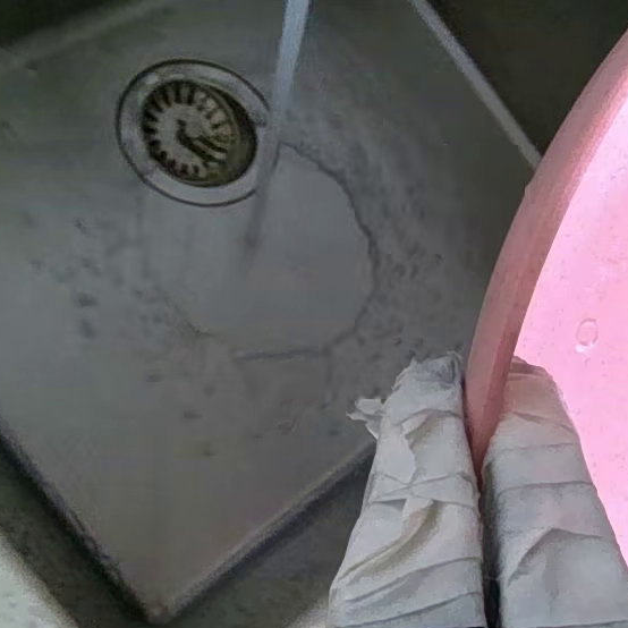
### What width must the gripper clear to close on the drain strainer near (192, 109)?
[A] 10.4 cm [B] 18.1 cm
[A]

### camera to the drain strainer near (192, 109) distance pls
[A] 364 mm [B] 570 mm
[B]

